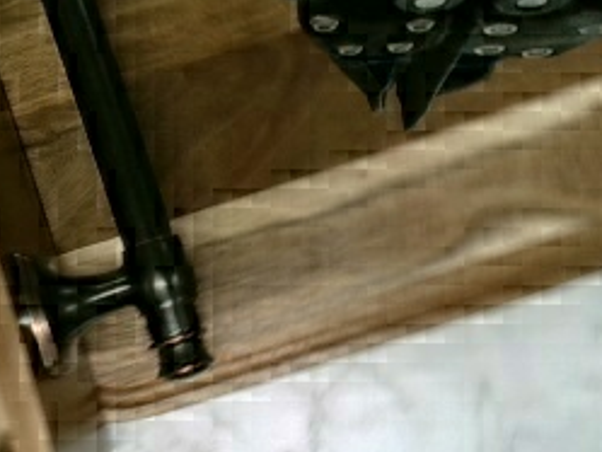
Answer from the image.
Q1. distance from camera to the point at (363, 334), in meters? No need to be exact. Answer in JSON.
A1. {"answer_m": 0.37}

Q2. Taking 0.18 m as the threshold, is the point at (537, 412) beyond it from the camera? Answer in JSON.
A2. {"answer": true}

Q3. Quick one: depth of the point at (54, 59), in meters? No need to be exact. Answer in JSON.
A3. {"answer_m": 0.37}

Q4. The point at (131, 407) from the point at (363, 334), distance, in meters? No need to be exact. Answer in JSON.
A4. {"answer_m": 0.12}

Q5. the depth at the point at (361, 361), in meters? No need to be exact. Answer in JSON.
A5. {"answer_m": 0.37}

Q6. Q: distance between the point at (361, 361) and the point at (54, 59), in meters? No need to be exact. Answer in JSON.
A6. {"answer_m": 0.22}

Q7. Tell me the distance from the viewpoint to the point at (131, 407). (Unit: meters) No need to be exact. Answer in JSON.
A7. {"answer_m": 0.35}

Q8. Could you estimate how far the point at (293, 153) is from the camera, in meters? No need to be exact. Answer in JSON.
A8. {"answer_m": 0.37}

